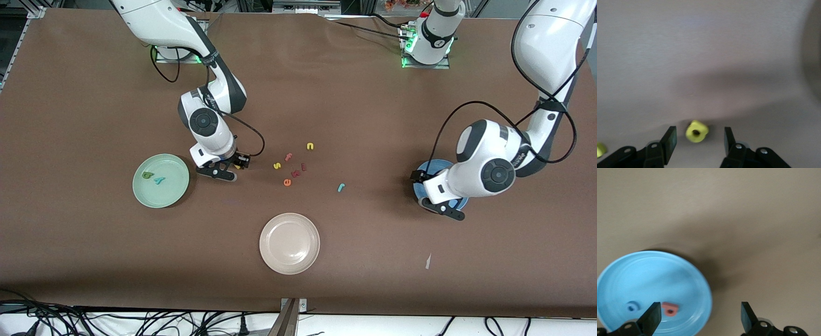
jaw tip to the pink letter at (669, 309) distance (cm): 12
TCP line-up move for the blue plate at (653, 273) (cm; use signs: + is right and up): (-9, 2)
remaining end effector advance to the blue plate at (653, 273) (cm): 8
